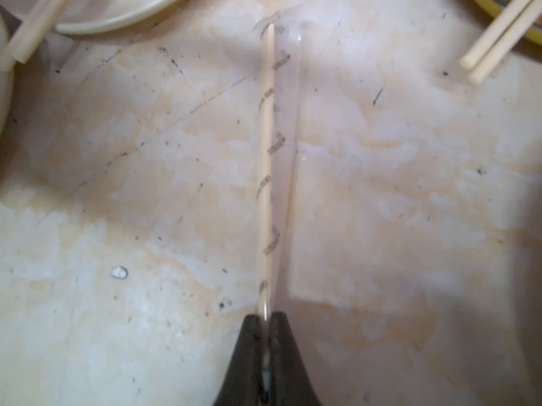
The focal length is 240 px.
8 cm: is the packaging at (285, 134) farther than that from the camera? yes
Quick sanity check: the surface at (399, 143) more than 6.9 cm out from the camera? yes
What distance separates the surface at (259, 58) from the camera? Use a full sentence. The surface at (259, 58) lies at roughly 12.3 cm from the camera.
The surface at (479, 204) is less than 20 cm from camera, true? yes
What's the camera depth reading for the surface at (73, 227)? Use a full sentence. Seen from the camera, the surface at (73, 227) lies at a depth of 11.4 cm.
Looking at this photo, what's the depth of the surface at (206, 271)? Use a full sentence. From the lens, the surface at (206, 271) is about 10.7 cm away.
